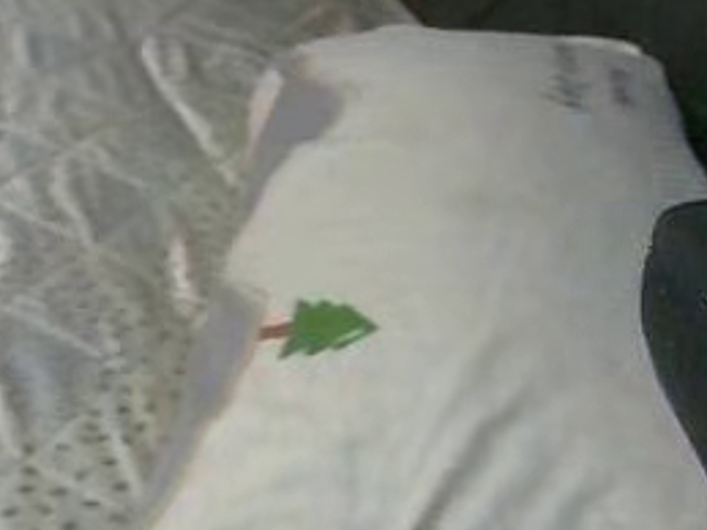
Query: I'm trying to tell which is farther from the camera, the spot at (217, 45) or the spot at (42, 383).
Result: the spot at (217, 45)
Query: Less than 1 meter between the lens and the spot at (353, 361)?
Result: yes
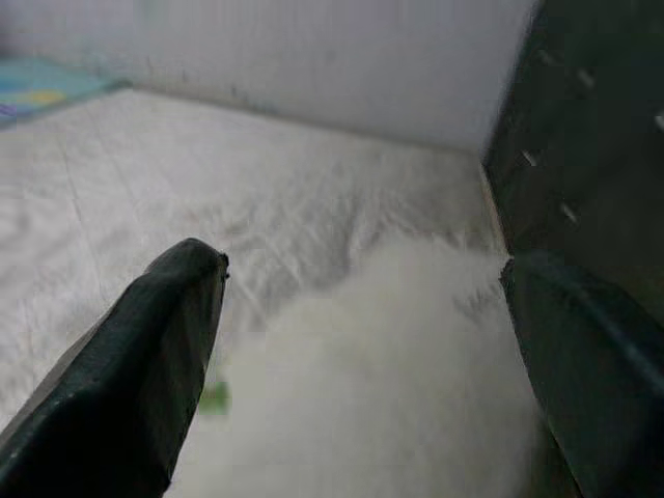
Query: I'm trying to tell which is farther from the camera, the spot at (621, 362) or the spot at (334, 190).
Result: the spot at (334, 190)
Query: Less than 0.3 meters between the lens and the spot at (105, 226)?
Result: no
